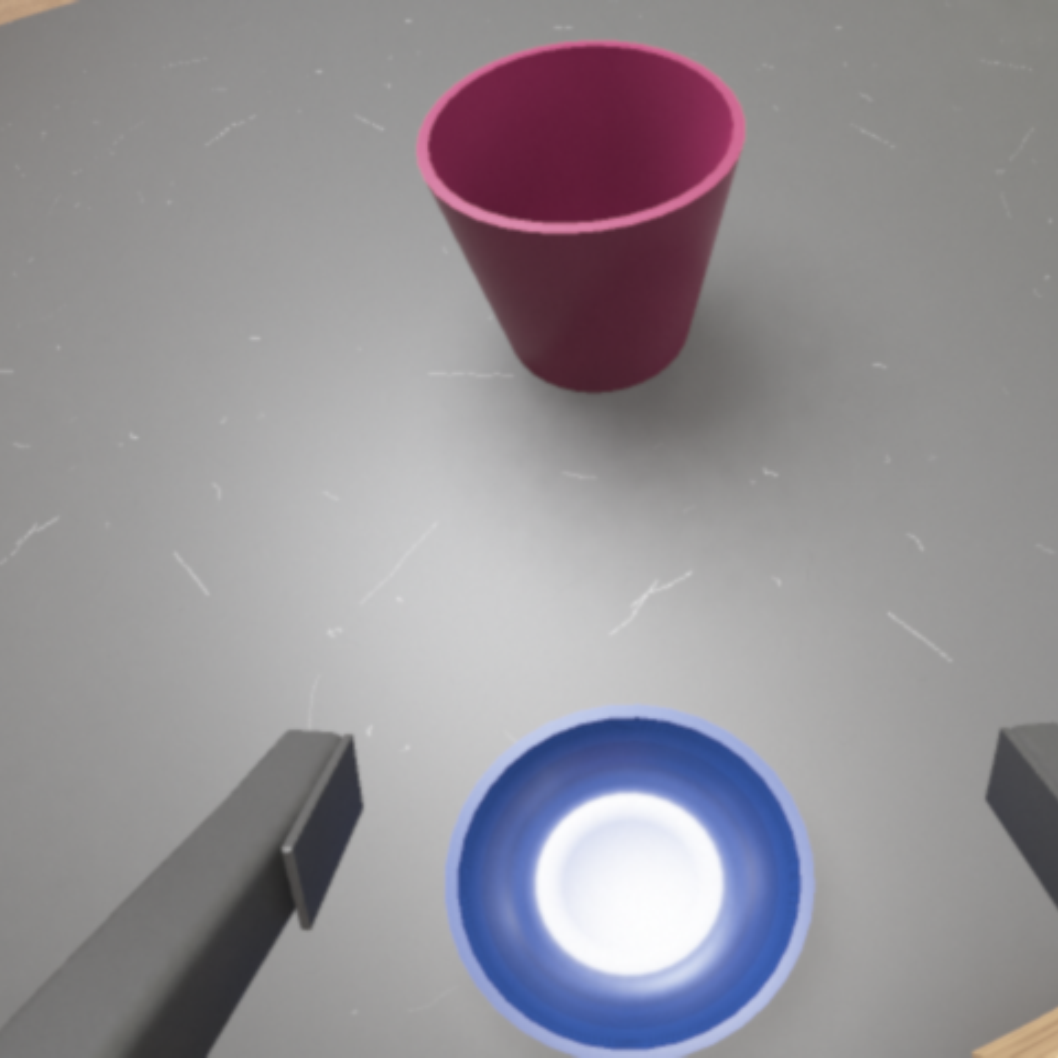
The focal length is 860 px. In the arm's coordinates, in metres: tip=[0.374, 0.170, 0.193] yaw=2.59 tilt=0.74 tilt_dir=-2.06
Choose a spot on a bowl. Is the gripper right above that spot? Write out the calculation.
Bowl: pixel (629, 882)
Going straight down, the gripper lands at: (673, 851)
Gap right in the picture ~ -0.011 m
Gap up in the picture ~ -0.008 m
Picture right, in the arm's axes = (cos(yaw), sin(yaw)) = (cos(2.59), sin(2.59)) = (-0.852, 0.524)
Picture up, in the arm's axes = (-sin(yaw), cos(yaw)) = (-0.524, -0.852)
Move = gap right * picture right + gap up * picture up = -0.011 * (-0.852, 0.524) + (-0.008) * (-0.524, -0.852) = (0.014, 0.001) m
Goal = tip + move = (0.374, 0.170) + (0.014, 0.001) = (0.388, 0.171) m
Length of the move = sqrt(0.014**2 + 0.001**2) = 0.014 m
Lined up (within 0.02 m)? 0.014 < 0.02, so yes
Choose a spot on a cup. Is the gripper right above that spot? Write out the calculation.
Cup: pixel (587, 166)
Going straight down, the gripper lands at: (673, 851)
Gap right in the picture ~ -0.021 m
Gap up in the picture ~ 0.201 m
Picture right, in the arm's axes = (cos(yaw), sin(yaw)) = (cos(2.59), sin(2.59)) = (-0.852, 0.524)
Picture up, in the arm's axes = (-sin(yaw), cos(yaw)) = (-0.524, -0.852)
Move = gap right * picture right + gap up * picture up = -0.021 * (-0.852, 0.524) + 0.201 * (-0.524, -0.852) = (-0.087, -0.182) m
Goal = tip + move = (0.374, 0.170) + (-0.087, -0.182) = (0.287, -0.012) m
Length of the move = sqrt((-0.087)**2 + (-0.182)**2) = 0.202 m
Lined up (within 0.02 m)? 0.202 >= 0.02, so no
